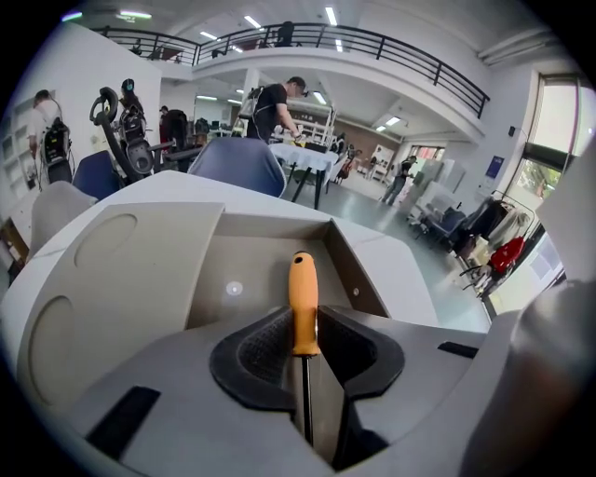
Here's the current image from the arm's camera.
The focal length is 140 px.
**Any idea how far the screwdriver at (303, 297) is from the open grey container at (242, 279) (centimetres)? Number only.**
6.8

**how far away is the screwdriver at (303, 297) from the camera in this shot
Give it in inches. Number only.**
3.9

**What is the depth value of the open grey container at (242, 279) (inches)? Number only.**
5.2

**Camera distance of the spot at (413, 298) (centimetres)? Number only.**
15.8

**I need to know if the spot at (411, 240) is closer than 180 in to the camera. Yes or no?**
Yes

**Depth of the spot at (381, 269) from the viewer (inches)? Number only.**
7.6

